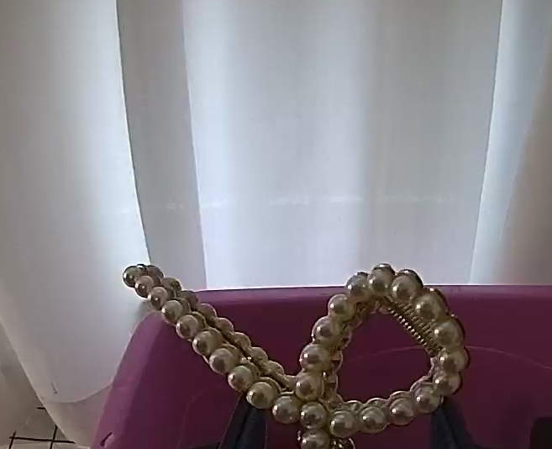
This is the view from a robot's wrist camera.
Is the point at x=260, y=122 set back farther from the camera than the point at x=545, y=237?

yes

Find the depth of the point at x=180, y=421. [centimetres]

30.3

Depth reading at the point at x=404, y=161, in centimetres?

28.7

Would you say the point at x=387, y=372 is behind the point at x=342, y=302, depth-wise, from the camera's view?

yes

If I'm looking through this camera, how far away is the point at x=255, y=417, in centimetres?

10.2

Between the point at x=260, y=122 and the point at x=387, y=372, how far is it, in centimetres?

18.0

